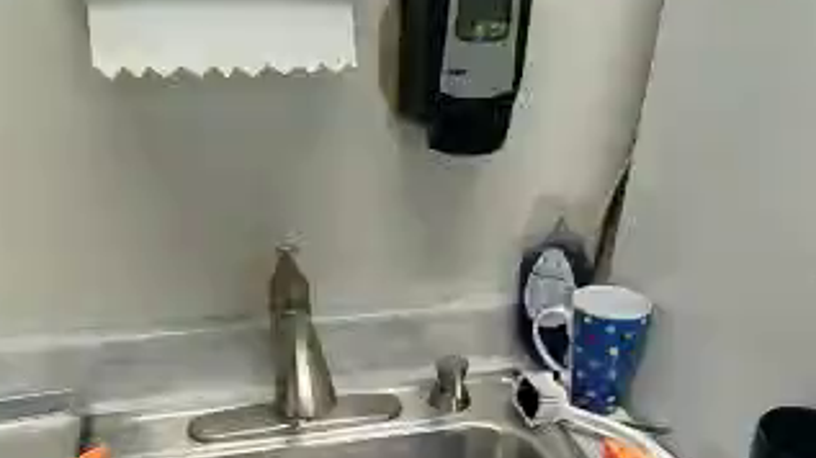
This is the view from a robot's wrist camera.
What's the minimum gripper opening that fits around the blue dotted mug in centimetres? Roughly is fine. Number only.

13

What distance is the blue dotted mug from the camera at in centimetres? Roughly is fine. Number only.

69

